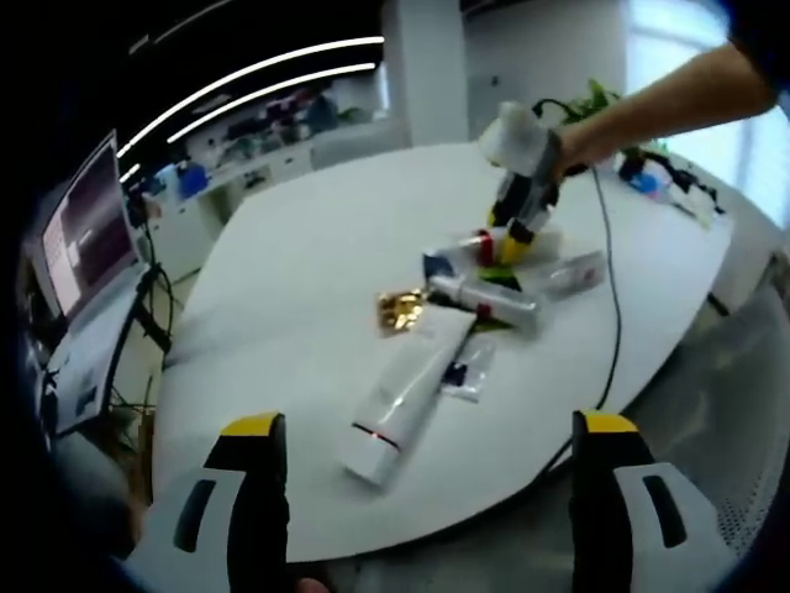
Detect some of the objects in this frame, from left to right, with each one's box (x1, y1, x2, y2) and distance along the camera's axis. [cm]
1. blue object: [305, 94, 338, 135]; 302.6 cm
2. green potted plant: [337, 106, 367, 125]; 317.3 cm
3. white squeeze tube: [343, 304, 475, 486]; 18.3 cm
4. gold foil packet: [376, 289, 426, 337]; 30.1 cm
5. blue object: [422, 253, 455, 282]; 35.6 cm
6. white cylindrical bottle: [428, 275, 544, 336]; 24.5 cm
7. white squeeze tube: [434, 222, 562, 267]; 33.4 cm
8. clear plastic package: [441, 335, 496, 403]; 23.2 cm
9. clear plastic package: [526, 251, 607, 299]; 28.7 cm

